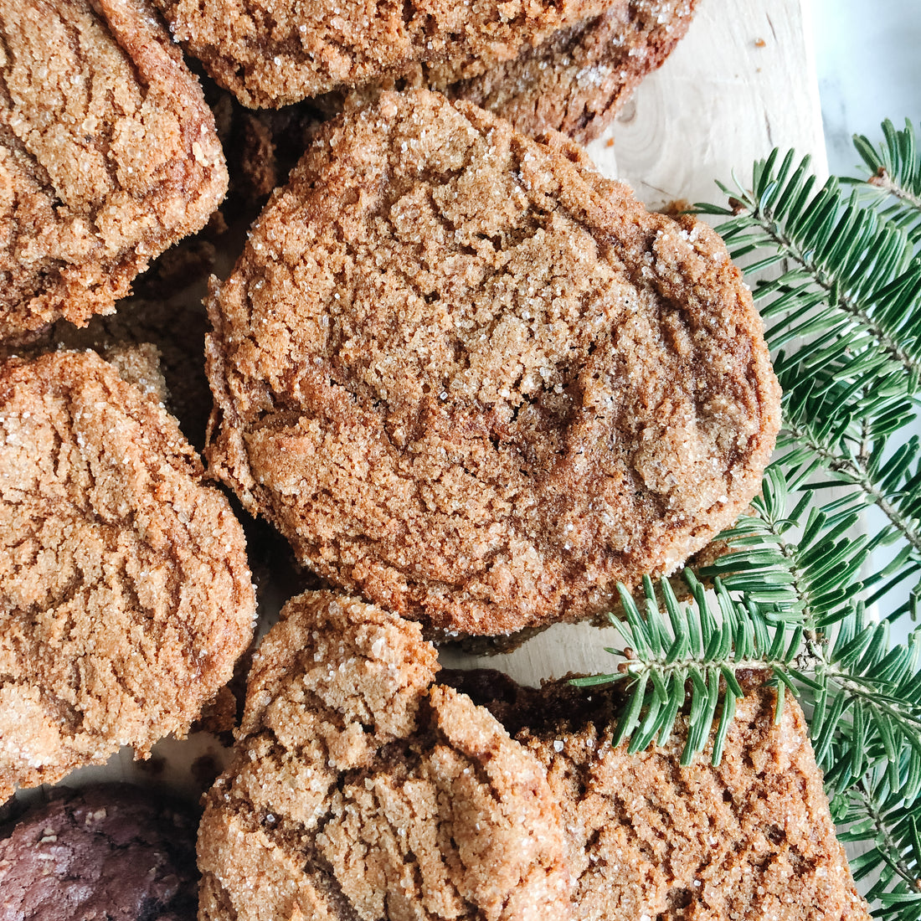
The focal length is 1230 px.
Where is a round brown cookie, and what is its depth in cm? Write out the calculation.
Pixel: (482, 372)
Opposite edges: (239, 266), (754, 487)
Apparent span = √((754 - 239)² + (487 - 266)²) = 560 px
Real span ≈ 8.2 cm
Distance = focal length · real span / apparent span = 1230 · 8.2 / 560 = 18.0 cm
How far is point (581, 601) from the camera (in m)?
0.183
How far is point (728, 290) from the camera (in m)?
0.176
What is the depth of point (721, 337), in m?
0.176
